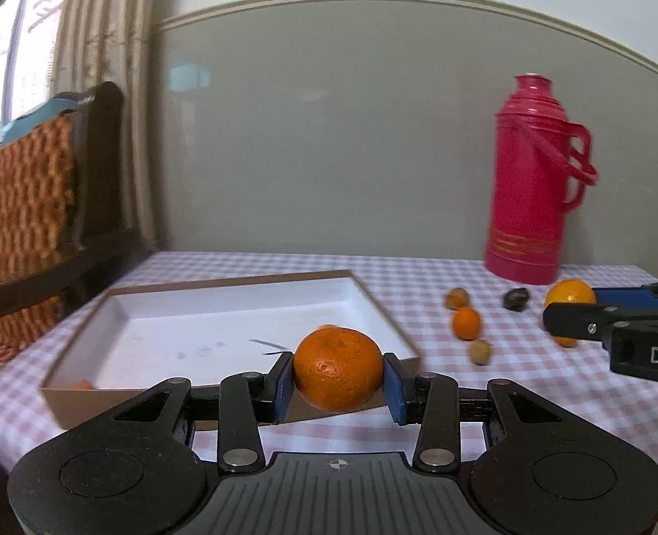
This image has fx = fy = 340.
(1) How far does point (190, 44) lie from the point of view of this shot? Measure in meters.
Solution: 0.571 m
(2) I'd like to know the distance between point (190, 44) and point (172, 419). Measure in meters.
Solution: 0.774 m
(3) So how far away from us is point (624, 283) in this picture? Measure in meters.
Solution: 0.486 m
